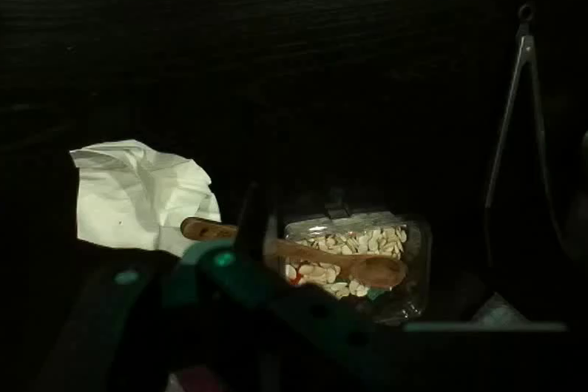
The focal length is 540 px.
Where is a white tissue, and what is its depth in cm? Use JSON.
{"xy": [143, 184], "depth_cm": 55.2}
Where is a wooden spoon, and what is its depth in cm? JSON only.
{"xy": [380, 271], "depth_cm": 65.0}
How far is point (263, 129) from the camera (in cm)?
60.3
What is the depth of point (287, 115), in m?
0.605
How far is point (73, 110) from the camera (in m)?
0.548
